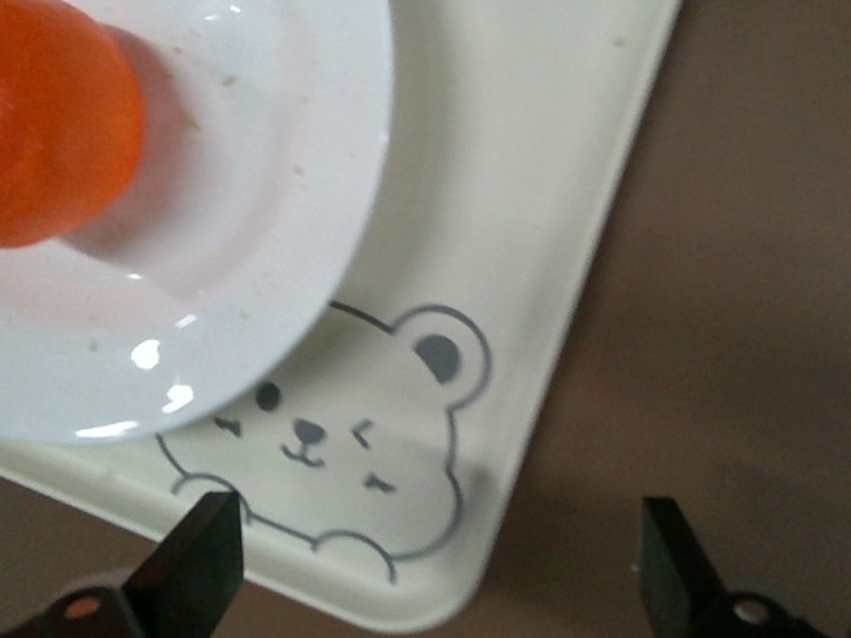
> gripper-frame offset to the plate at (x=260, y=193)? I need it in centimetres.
left 6.3, then up 7.6, then forward 6.3
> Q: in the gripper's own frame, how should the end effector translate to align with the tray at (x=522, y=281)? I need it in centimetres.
right 2.1, then up 4.9
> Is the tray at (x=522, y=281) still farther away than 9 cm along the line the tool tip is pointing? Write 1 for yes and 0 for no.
0
